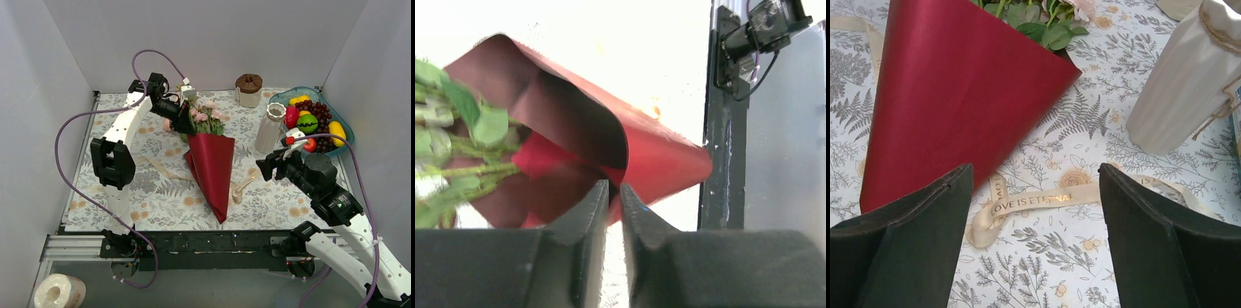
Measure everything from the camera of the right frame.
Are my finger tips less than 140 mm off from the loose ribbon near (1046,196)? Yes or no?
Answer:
no
